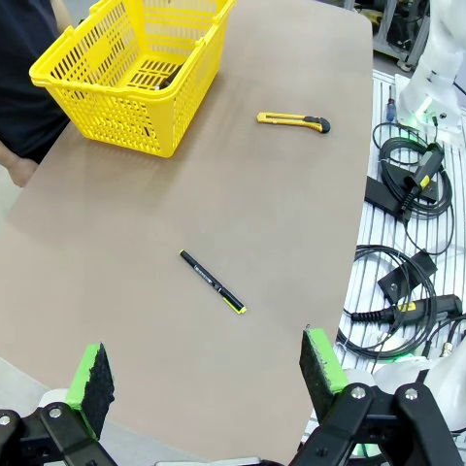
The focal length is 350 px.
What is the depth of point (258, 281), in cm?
51.5
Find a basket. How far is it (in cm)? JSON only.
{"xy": [104, 70], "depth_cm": 64.9}
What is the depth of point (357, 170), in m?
0.586
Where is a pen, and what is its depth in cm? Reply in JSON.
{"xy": [223, 291], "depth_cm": 50.6}
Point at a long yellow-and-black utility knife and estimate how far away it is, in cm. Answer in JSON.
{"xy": [317, 123], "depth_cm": 62.2}
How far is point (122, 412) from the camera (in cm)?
44.7
